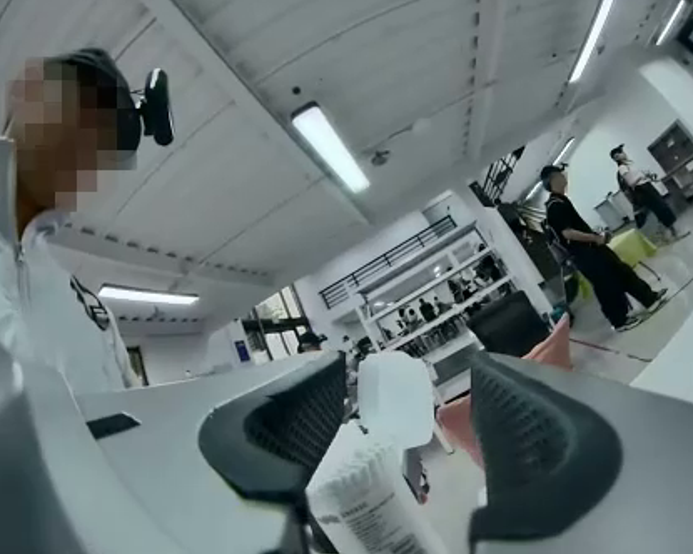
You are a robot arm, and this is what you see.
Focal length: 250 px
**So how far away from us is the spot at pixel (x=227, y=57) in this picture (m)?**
It's 1.25 meters away.

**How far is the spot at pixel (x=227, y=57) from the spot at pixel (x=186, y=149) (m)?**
It comes to 0.82 meters.

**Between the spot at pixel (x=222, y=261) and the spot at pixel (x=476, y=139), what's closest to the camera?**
The spot at pixel (x=476, y=139) is closer to the camera.

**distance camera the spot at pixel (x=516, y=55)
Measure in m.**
That's 1.75 meters.

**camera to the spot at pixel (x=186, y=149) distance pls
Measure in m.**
It's about 1.77 meters away.

